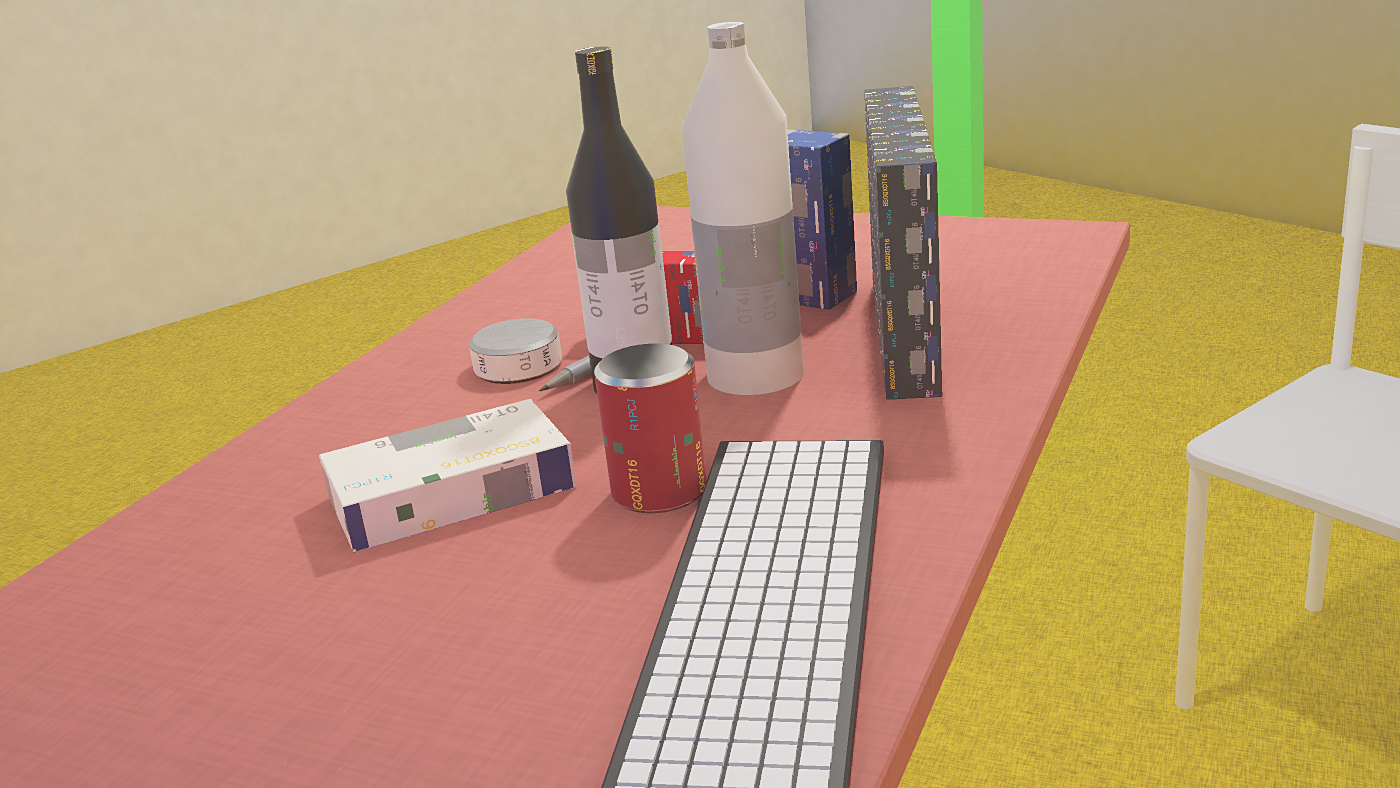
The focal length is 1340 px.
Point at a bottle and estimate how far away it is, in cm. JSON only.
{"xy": [742, 223], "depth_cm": 111.6}
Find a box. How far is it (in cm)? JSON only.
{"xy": [446, 473], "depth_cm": 100.9}
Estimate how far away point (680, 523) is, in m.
0.987
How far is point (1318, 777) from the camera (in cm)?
197.2
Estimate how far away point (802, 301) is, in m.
1.364
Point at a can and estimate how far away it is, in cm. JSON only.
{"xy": [515, 351], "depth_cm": 123.9}
